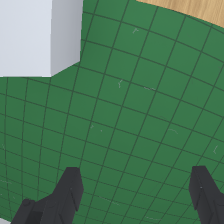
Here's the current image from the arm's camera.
Question: If I'm looking through this camera, how far away is the cube at <25, 25> (centimeters)? Answer in JSON.
Answer: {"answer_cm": 9.9}

Question: Pixel <117, 83> and pixel <126, 166>: how much farther off is the second one (centimeters)? Answer in JSON.
Answer: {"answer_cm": 2.9}

Question: I need to know if pixel <60, 69> is closer than 6.8 centimeters to the camera. Answer in JSON.
Answer: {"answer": false}

Question: Figure out whether pixel <26, 164> or pixel <113, 54> is nearer the camera. Answer in JSON.
Answer: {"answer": "pixel <113, 54>"}

